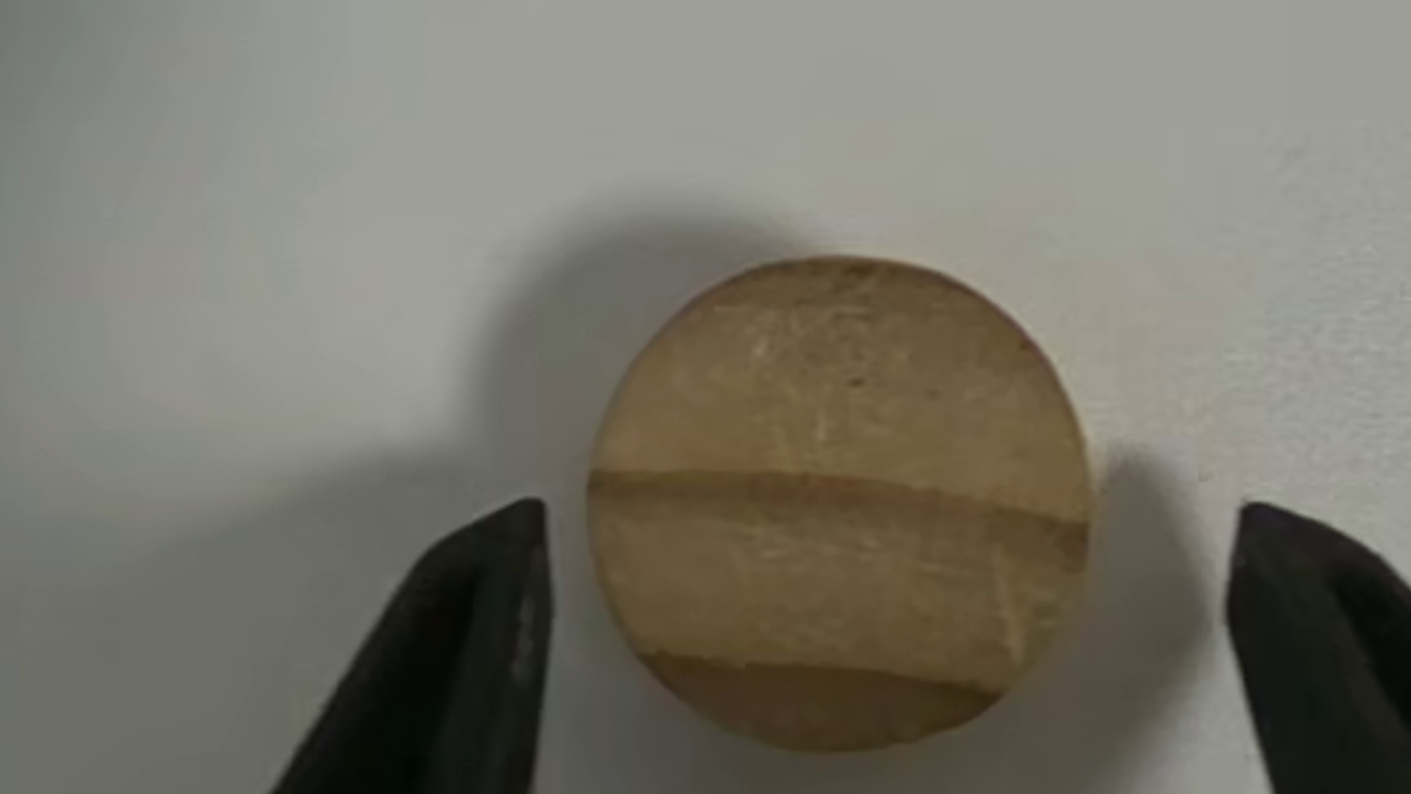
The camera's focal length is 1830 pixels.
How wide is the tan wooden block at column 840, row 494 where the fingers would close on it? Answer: 3.3 cm
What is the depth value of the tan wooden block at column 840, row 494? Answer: 12.0 cm
